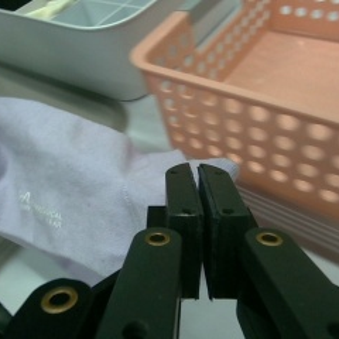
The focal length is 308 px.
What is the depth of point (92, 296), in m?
0.057
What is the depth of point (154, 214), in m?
0.092
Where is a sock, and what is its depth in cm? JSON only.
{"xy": [40, 209], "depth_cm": 16.1}
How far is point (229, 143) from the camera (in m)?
0.191
